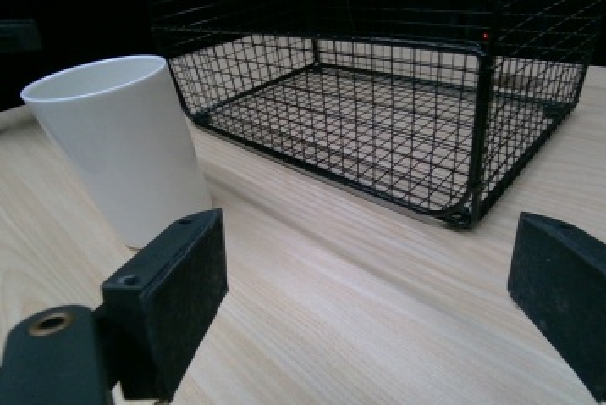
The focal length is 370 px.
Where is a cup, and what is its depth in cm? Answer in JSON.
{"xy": [119, 141], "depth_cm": 18.8}
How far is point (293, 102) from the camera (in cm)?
41.3
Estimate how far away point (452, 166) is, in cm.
27.6
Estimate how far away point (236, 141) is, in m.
0.340
